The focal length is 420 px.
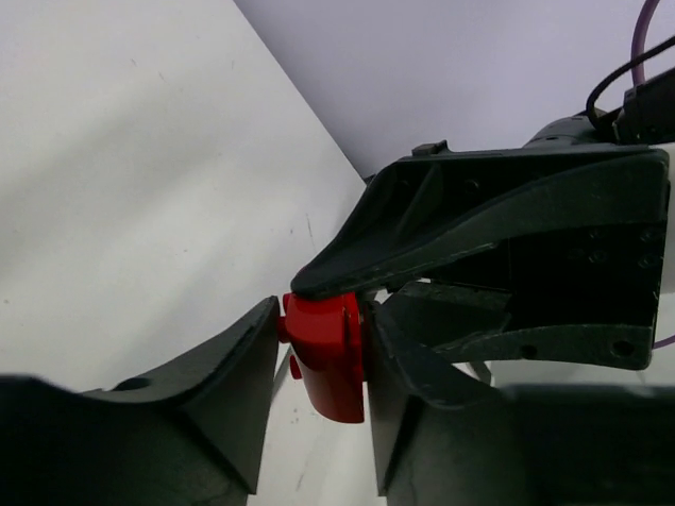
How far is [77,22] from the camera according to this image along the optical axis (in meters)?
0.477

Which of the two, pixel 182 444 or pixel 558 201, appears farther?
pixel 558 201

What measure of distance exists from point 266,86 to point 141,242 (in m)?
0.391

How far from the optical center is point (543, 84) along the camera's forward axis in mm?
705

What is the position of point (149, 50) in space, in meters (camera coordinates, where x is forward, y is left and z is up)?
(0.545, 0.248, 0.267)

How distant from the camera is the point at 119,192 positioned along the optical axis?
0.455 meters

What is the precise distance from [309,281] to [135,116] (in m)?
0.463

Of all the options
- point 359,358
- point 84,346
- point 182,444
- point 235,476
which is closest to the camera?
point 182,444

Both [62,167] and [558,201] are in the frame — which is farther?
[62,167]

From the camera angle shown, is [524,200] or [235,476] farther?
[524,200]

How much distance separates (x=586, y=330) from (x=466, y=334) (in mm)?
44

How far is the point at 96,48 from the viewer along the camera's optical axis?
19.09 inches

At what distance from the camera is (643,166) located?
125 millimetres

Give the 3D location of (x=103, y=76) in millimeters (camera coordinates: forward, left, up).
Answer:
(483, 274, 207)

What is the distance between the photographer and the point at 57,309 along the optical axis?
0.375m

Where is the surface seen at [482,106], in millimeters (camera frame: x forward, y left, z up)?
(758, -264, 267)

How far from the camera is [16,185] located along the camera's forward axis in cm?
38.0

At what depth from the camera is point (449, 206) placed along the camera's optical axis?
164 millimetres

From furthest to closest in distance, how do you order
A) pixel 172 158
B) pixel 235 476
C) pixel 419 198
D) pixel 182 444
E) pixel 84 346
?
pixel 172 158 > pixel 84 346 > pixel 419 198 > pixel 235 476 > pixel 182 444

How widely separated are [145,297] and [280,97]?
1.493ft

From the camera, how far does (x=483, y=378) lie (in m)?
1.033

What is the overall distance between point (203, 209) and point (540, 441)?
1.791 ft

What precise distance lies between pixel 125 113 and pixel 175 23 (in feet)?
0.646
